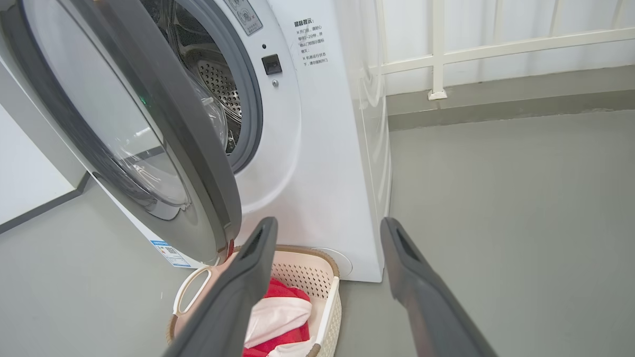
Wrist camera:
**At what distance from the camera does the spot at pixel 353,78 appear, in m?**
0.336m from the camera.

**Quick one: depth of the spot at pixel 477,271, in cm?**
It's about 50.9cm away.

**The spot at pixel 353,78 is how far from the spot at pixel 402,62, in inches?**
Estimated: 34.2in.

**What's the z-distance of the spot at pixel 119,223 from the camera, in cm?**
The depth is 105.9cm.

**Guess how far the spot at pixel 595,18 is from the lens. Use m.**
It's roughly 0.872m from the lens.

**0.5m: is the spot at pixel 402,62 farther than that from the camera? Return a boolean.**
true

